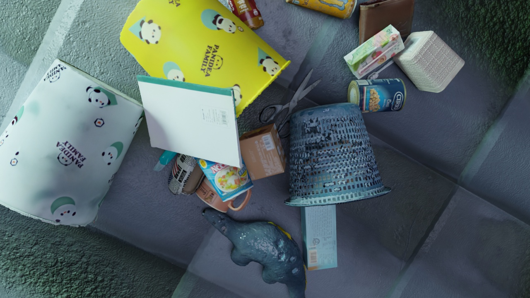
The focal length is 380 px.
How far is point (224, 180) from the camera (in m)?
0.716
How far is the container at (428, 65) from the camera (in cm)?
84.9
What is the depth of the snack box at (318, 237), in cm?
91.7
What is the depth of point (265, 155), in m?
0.795
